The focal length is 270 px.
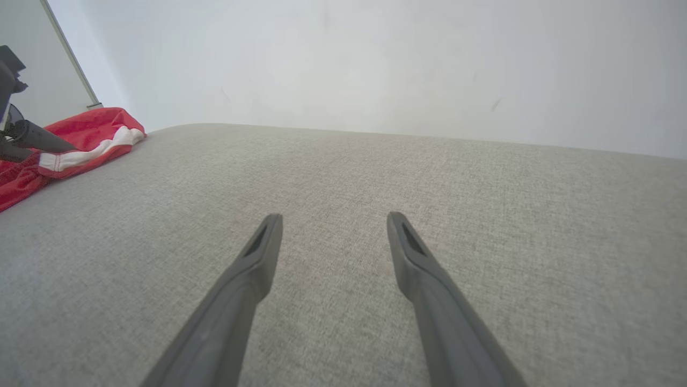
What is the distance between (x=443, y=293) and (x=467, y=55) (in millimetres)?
397

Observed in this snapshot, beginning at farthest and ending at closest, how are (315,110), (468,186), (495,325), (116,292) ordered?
(315,110) → (468,186) → (116,292) → (495,325)

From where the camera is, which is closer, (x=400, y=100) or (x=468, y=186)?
(x=468, y=186)

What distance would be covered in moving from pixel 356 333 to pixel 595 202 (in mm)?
146

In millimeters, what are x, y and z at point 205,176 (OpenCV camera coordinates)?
(-118, -32, 221)

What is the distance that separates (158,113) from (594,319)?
1.062 metres

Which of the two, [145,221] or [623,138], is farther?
[623,138]

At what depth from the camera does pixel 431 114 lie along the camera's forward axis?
1.383 feet

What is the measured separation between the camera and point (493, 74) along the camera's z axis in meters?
0.352

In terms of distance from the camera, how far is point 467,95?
381mm

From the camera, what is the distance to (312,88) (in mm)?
501

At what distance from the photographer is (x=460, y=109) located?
397 mm

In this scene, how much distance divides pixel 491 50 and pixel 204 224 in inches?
15.76

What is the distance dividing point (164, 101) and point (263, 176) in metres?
0.798

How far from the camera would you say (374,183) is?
7.00 inches

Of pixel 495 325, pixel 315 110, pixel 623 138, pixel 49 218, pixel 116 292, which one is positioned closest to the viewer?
pixel 495 325

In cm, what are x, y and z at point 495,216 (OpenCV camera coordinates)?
(7.8, 0.1, 13.5)

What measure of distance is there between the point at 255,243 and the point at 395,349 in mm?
61

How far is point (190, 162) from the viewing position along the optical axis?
10.16 inches

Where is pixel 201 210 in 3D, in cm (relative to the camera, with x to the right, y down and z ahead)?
(-9.5, -0.2, 17.4)

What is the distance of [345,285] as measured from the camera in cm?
11.1

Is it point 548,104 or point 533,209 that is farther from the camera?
point 548,104

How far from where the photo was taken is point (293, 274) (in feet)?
0.392
